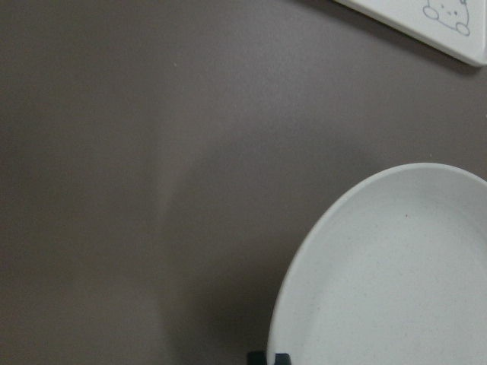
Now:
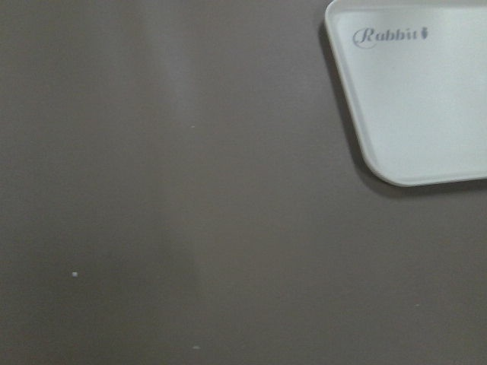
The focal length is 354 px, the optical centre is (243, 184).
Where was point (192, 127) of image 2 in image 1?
out of view
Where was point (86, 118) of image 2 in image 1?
out of view
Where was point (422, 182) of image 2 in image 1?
out of view
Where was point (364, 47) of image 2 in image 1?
out of view
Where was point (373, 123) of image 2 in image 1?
out of view
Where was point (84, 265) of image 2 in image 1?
out of view
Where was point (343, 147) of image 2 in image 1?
out of view
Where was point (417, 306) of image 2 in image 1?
[175, 53]
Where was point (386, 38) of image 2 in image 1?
out of view
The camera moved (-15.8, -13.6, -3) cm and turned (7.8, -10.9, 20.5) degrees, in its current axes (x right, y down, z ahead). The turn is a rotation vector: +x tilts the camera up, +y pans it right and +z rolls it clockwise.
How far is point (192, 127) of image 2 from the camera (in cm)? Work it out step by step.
Same point in image 1: out of view, so can't triangulate
Depth ≈ 32.2 cm
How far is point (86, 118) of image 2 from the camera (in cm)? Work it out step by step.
Same point in image 1: out of view, so can't triangulate
Depth ≈ 31.9 cm
